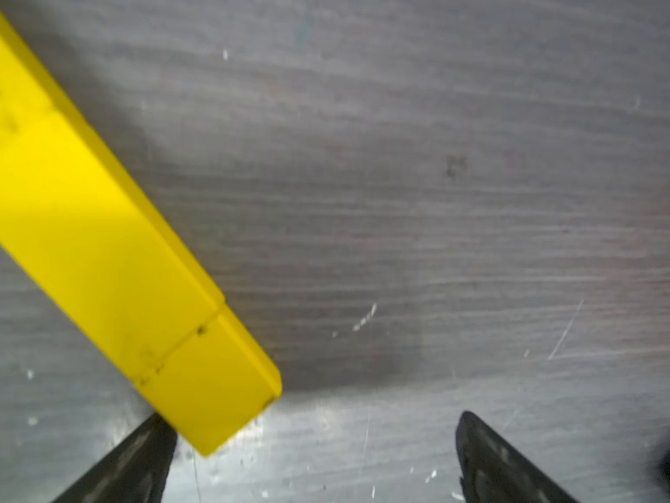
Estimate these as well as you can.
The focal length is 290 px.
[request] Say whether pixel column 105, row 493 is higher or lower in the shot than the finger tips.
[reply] In the shot, pixel column 105, row 493 appears lower than the finger tips.
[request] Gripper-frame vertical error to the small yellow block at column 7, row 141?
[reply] Move the gripper 8.0cm up.
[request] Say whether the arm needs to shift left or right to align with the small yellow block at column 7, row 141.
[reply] For the small yellow block at column 7, row 141, it's left.
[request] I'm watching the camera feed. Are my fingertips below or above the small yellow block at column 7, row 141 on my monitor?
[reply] The fingertips appear below the small yellow block at column 7, row 141 in the photo.
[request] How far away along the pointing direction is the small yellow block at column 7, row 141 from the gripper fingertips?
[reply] Something like 0.8cm.
